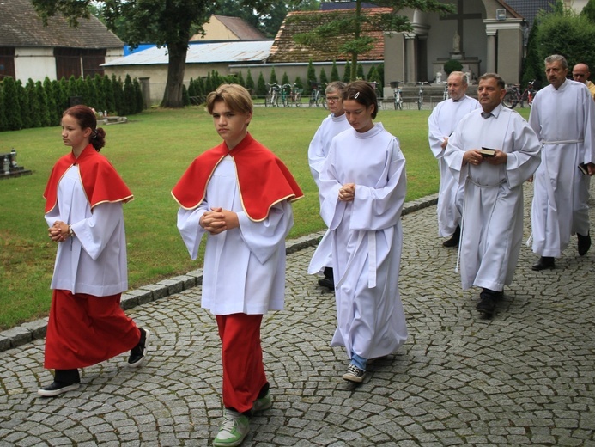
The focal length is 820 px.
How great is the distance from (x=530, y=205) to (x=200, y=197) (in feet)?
31.1

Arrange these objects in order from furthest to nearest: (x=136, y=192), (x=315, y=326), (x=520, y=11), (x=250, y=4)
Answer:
(x=520, y=11) → (x=250, y=4) → (x=136, y=192) → (x=315, y=326)

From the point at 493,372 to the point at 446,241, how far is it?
15.6 feet

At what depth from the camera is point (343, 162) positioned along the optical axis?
20.2 ft

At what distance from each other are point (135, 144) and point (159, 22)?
15510mm

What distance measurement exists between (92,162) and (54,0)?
32.4 metres

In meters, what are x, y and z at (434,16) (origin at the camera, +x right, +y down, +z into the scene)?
(7.83, -11.84, 47.11)

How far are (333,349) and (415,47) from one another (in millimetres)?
41461

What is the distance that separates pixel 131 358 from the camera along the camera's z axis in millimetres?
6176

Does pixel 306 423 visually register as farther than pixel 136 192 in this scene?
No

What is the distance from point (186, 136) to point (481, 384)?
21563mm

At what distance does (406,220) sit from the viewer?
40.6ft

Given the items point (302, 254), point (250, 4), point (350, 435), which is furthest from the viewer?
point (250, 4)

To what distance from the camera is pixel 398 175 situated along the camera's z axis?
6.00m

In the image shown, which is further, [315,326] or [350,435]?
[315,326]

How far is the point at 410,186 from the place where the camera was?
1517cm

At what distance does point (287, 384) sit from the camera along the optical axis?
5757 millimetres

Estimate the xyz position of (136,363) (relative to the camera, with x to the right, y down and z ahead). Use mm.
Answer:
(-1215, 1050, 6161)

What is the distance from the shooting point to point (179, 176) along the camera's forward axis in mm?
16790

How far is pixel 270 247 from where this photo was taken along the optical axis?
4932 mm

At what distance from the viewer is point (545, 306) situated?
758 centimetres

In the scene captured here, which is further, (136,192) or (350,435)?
(136,192)

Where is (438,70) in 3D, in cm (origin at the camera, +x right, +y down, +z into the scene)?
(792, -857, 4620)
